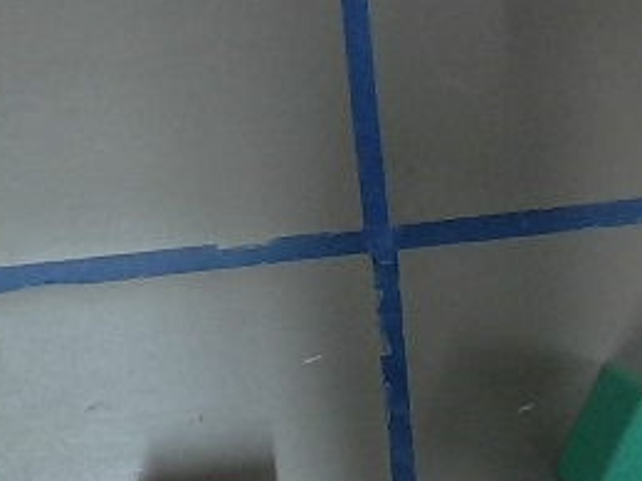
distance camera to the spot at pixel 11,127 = 43cm
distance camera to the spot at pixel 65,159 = 43cm
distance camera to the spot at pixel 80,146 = 43cm
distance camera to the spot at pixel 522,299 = 45cm
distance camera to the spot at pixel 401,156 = 44cm
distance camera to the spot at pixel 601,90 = 45cm
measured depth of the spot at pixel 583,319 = 45cm
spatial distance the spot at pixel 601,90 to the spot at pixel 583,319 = 9cm
